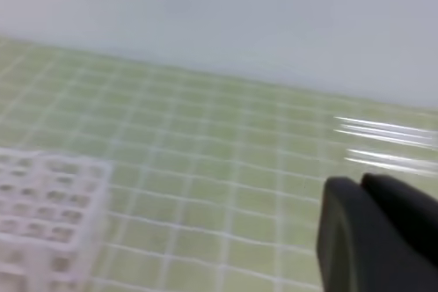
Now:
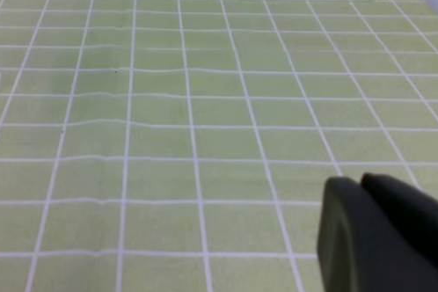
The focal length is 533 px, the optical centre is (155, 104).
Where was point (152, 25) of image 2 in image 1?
[251, 182]
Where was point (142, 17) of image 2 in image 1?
[242, 171]
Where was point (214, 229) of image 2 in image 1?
out of view
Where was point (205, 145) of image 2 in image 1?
out of view
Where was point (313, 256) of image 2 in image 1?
out of view
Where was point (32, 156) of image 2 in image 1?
out of view
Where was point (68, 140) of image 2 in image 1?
out of view
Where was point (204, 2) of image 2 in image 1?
[304, 162]
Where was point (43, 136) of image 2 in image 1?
out of view
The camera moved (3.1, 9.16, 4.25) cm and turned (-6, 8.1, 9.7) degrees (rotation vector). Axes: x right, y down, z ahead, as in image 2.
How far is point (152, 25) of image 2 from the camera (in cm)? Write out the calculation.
In image 1: (251, 182)
Lens distortion: small
Corrected for the turn = (251, 182) rotated by (6, -8.1, -9.7) degrees = (181, 114)
Parallax in y = 114 - 25 = 89 px
Pixels from centre = 114 - 104 = 10 px
Depth = (focal length * move down - pixels from centre * move ahead) / parallax = (533 * 9.16 - 10 * 4.25) / 89 = (4882.28 - 42.5) / 89 = 4839.78 / 89 = 54.4 cm
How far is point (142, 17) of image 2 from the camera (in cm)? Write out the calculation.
In image 1: (242, 171)
Lens distortion: small
Corrected for the turn = (242, 171) rotated by (6, -8.1, -9.7) degrees = (171, 106)
Parallax in y = 106 - 17 = 89 px
Pixels from centre = 106 - 104 = 2 px
Depth = (focal length * move down - pixels from centre * move ahead) / parallax = (533 * 9.16 - 2 * 4.25) / 89 = (4882.28 - 8.5) / 89 = 4873.78 / 89 = 54.8 cm
